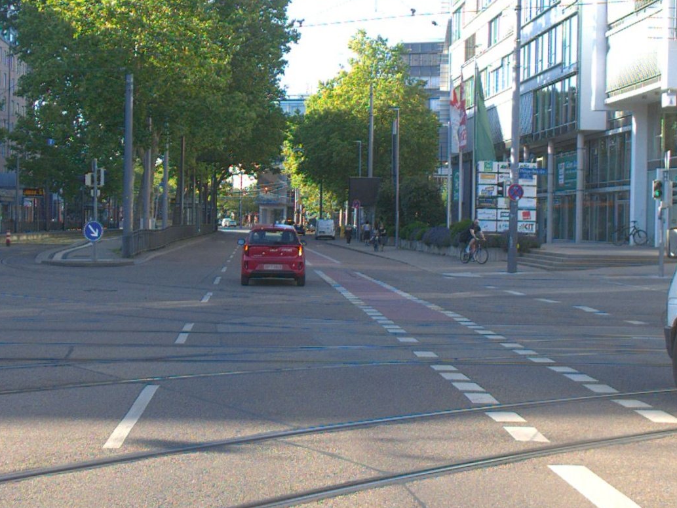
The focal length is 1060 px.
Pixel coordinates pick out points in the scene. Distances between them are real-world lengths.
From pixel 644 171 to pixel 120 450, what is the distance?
161ft

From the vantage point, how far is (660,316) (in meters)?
19.9

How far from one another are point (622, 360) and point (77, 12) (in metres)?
32.3

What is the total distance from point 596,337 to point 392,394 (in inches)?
260

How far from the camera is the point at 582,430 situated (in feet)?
28.0

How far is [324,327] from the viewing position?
1626cm

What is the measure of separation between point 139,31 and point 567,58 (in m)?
29.1

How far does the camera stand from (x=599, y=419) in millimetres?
9022

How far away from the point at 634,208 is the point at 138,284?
34.2m

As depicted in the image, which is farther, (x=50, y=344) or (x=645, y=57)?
(x=645, y=57)

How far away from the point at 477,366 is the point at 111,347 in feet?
14.8

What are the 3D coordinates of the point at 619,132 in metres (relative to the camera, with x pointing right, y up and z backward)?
(14.86, 6.17, -56.91)

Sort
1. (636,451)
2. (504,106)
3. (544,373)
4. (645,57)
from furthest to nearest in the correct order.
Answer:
(504,106)
(645,57)
(544,373)
(636,451)

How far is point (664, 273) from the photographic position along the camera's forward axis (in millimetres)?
36132

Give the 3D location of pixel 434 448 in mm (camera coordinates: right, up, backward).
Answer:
(670, -1297, -7506)

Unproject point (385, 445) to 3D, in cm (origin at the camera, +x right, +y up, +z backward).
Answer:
(33, -130, -760)

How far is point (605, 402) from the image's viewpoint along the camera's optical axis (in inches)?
387

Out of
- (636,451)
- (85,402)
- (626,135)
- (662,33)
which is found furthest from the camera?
(626,135)

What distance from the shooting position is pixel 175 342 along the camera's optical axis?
13675 mm

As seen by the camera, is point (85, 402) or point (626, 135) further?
point (626, 135)

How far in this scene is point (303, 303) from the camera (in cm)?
2064

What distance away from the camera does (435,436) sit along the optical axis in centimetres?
796

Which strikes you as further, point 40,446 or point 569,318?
point 569,318
